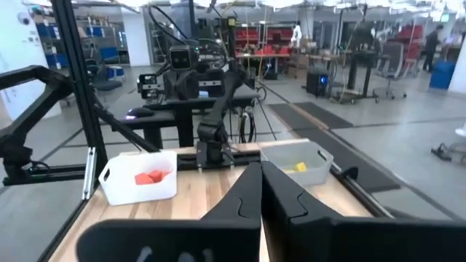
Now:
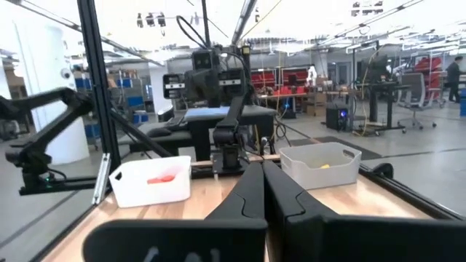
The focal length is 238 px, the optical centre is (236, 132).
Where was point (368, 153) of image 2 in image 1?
[341, 121]
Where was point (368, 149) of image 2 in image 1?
[342, 117]
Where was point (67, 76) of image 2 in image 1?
[26, 21]
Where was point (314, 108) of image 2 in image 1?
[296, 70]
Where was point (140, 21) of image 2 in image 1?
out of view
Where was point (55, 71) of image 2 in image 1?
[11, 15]
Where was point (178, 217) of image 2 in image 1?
[169, 216]
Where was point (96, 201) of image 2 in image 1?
[86, 197]
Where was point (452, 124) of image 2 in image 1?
[421, 95]
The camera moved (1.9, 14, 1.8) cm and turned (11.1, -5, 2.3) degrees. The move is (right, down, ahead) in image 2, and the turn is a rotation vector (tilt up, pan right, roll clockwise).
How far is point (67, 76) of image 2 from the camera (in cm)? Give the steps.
In image 1: (26, 21)
Lens distortion: small
With the camera's turn undone = (26, 21) rotated by (-11.1, 5, -2.3) degrees = (69, 85)
Disparity in y = 85 - 76 = 9 px, too small to triangulate
Estimated depth ≈ 367.7 cm
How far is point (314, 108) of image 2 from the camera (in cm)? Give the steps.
In image 1: (296, 70)
Lens distortion: small
With the camera's turn undone = (296, 70) rotated by (-11.1, 5, -2.3) degrees = (315, 114)
Disparity in y = 114 - 108 = 6 px, too small to triangulate
Estimated depth ≈ 509.7 cm
